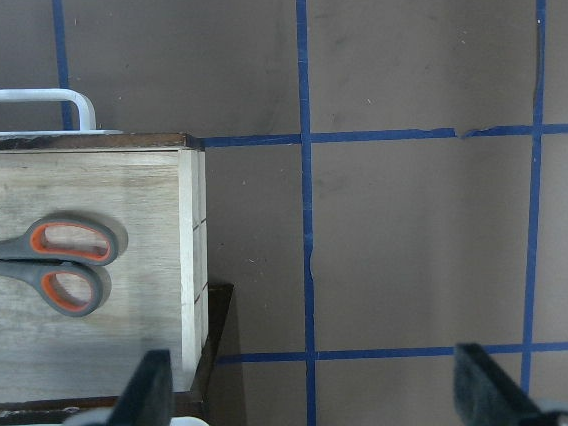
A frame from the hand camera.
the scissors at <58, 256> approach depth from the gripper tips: 199 mm
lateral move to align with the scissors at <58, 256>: Left 183 mm
